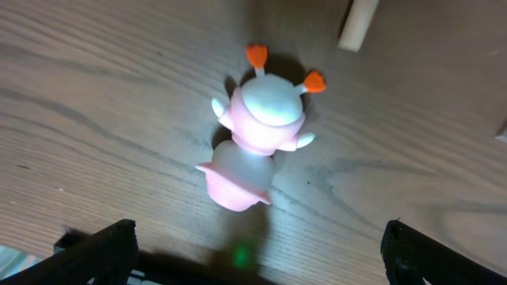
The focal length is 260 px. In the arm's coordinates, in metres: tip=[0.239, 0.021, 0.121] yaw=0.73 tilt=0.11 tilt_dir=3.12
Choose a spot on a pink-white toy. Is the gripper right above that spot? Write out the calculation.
Pink-white toy: at (263, 115)
Spot straight below the gripper: (264, 142)
Error right in the picture ≈ -0.001 m
Error up in the picture ≈ 0.020 m
Picture right, in the arm's axes = (cos(yaw), sin(yaw)) = (cos(0.73), sin(0.73)) = (0.745, 0.667)
Picture up, in the arm's axes = (-sin(yaw), cos(yaw)) = (-0.667, 0.745)
Move = error right * picture right + error up * picture up = -0.001 * (0.745, 0.667) + 0.020 * (-0.667, 0.745) = (-0.014, 0.014) m
Target = tip + move = (0.239, 0.021) + (-0.014, 0.014) = (0.225, 0.035) m
Length of the move = sqrt((-0.014)^2 + 0.014^2) = 0.01980 m
Lined up (within 0.02 m)? 0.01980 < 0.02, so yes
